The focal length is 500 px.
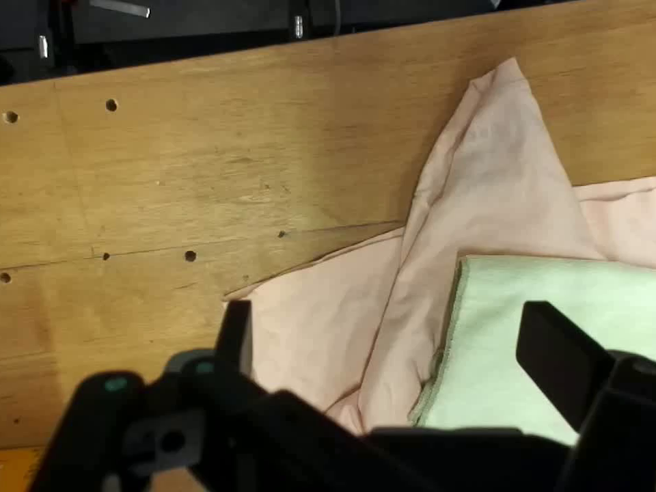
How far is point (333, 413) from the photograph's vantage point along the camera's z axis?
16.86 inches

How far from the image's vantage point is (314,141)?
0.38 metres

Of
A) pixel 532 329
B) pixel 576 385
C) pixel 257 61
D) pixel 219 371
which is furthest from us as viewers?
pixel 257 61

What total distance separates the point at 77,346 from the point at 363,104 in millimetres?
312

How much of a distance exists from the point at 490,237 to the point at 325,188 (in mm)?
131

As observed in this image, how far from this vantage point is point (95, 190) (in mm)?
388

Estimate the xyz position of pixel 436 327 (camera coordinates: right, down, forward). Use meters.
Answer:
(0.086, 0.065, 0.407)

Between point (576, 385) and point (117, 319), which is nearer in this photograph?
point (576, 385)

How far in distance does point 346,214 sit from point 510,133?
133mm

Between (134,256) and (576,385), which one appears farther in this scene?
(134,256)

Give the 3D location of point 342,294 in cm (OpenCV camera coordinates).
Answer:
(1.2, 4.0, 41.4)

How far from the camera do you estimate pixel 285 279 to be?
0.41 meters

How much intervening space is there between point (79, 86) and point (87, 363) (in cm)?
23.1

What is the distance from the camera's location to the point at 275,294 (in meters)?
0.41

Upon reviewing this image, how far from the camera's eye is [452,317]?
0.39m

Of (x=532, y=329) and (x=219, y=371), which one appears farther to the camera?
(x=532, y=329)

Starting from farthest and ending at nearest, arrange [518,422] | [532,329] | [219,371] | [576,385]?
1. [518,422]
2. [532,329]
3. [576,385]
4. [219,371]

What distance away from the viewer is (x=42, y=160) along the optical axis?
0.38 metres

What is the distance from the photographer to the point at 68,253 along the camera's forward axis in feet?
1.31

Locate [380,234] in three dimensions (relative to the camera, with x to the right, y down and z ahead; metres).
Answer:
(0.041, -0.010, 0.405)

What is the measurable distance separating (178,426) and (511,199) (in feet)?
1.10

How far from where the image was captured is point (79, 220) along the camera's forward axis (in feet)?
1.29

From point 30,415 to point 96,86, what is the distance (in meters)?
0.29
